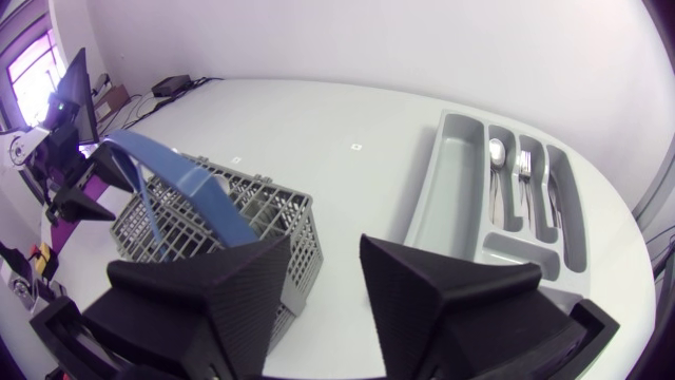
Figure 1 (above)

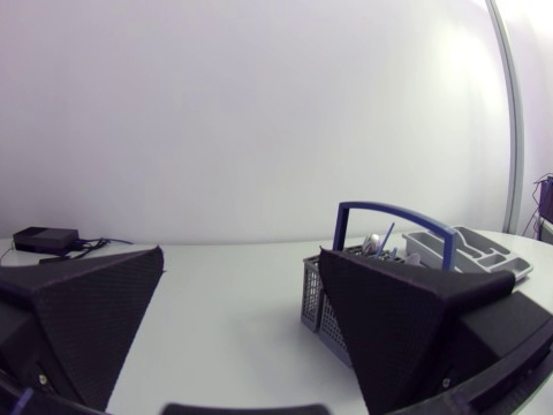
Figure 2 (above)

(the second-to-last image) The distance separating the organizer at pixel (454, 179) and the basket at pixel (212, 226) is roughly 35.3 cm.
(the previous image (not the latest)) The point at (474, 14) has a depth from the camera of 36.3 cm.
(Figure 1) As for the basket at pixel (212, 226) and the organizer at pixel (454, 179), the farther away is the organizer.
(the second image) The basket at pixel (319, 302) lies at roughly 37.5 cm from the camera.
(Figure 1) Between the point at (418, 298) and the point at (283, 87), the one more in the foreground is the point at (418, 298).
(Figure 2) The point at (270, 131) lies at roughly 75.8 cm from the camera.
